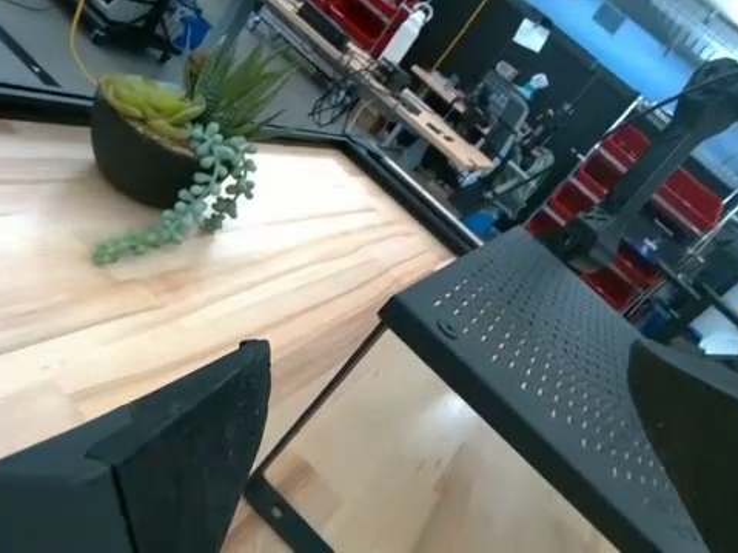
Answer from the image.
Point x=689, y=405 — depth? About 8.3 cm
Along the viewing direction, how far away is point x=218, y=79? About 37.0 cm
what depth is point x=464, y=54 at About 413.1 cm
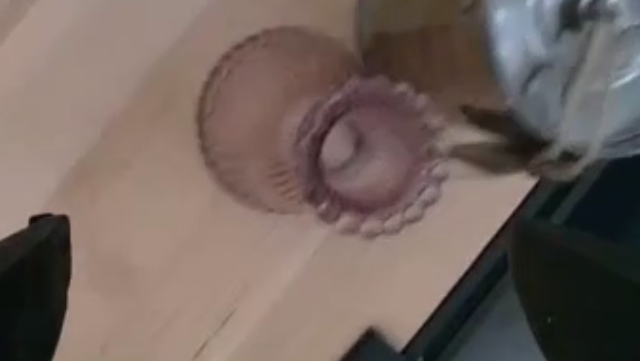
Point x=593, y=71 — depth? About 16.2 cm
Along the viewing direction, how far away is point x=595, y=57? About 16.2 cm
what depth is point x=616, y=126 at About 16.7 cm
